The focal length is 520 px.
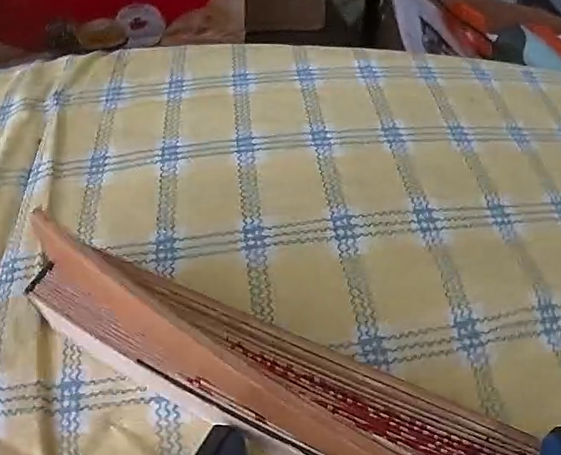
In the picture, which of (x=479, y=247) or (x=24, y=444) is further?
(x=479, y=247)

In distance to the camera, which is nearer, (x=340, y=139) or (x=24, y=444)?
(x=24, y=444)

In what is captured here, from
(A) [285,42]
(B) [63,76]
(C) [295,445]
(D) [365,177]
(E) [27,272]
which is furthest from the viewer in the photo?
(A) [285,42]

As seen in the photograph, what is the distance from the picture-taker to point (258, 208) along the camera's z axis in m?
0.173

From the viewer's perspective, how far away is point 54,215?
173 mm

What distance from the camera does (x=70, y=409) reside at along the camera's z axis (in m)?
0.126

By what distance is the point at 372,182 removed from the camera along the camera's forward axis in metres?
0.181

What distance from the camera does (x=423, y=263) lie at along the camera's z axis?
157mm

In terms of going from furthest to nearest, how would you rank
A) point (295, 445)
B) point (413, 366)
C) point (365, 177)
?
point (365, 177), point (413, 366), point (295, 445)

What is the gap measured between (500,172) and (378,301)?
8.1cm

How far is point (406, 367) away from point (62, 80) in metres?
0.203

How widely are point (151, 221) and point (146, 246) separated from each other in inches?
0.41

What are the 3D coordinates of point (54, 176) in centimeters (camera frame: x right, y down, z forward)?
(-8.8, -2.2, 18.7)

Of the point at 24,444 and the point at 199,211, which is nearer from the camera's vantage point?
the point at 24,444

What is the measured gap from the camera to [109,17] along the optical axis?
0.493 metres

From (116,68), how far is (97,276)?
14.0cm

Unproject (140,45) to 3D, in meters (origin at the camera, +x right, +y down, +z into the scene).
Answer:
(-0.157, -0.198, 0.523)

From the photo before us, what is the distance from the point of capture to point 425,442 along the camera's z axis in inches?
4.36

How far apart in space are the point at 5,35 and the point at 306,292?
1.708ft

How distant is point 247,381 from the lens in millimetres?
111

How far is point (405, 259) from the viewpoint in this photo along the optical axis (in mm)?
159

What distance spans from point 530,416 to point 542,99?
0.168 metres

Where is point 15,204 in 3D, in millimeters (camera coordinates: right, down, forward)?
(-101, -12, 176)
